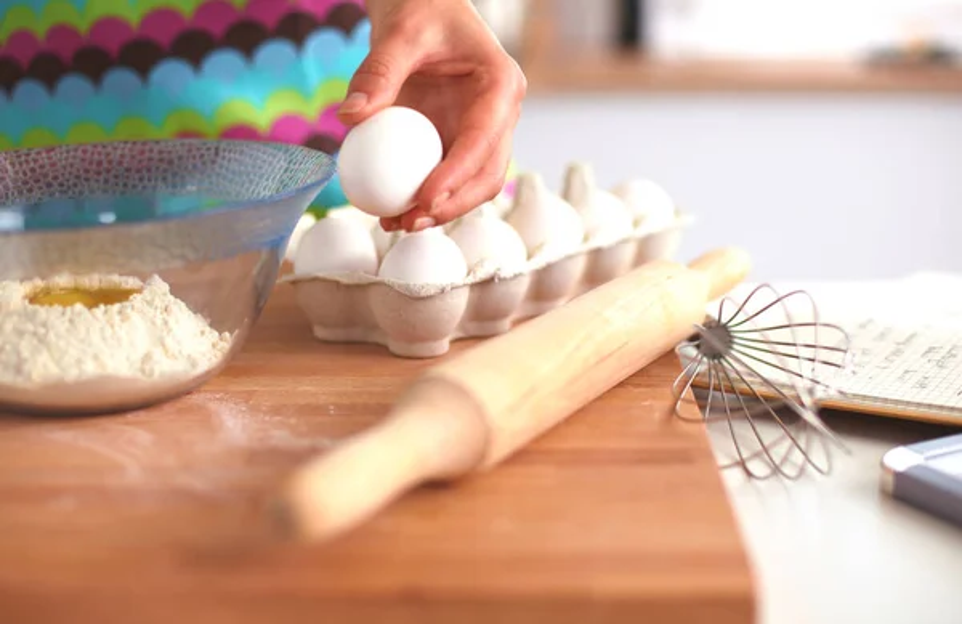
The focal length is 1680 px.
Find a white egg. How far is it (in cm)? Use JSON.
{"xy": [388, 161], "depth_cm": 78.9}
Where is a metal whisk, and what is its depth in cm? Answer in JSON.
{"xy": [767, 380], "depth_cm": 76.5}
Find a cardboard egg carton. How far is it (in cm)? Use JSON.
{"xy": [472, 294], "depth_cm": 85.3}
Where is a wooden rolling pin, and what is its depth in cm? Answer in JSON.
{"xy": [507, 393], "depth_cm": 69.6}
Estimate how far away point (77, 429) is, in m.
0.760
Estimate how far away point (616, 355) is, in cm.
77.1
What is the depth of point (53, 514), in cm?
68.4
